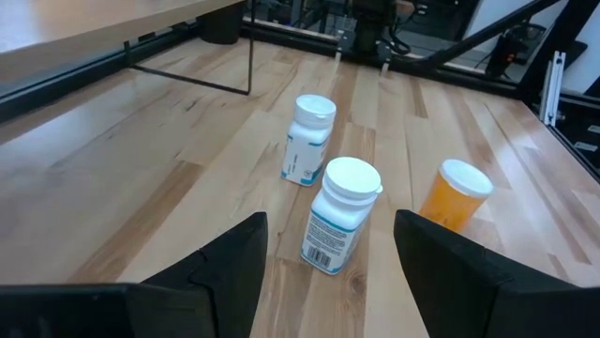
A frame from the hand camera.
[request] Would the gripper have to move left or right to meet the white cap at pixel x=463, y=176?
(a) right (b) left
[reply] a
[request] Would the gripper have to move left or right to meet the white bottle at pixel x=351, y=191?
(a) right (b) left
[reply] a
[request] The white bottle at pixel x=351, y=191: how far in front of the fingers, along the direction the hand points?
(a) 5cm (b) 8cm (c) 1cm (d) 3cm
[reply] b
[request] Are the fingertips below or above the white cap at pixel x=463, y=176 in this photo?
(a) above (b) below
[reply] b
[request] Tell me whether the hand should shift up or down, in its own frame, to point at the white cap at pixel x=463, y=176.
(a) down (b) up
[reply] a
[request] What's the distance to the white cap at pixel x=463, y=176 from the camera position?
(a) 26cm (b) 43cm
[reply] a
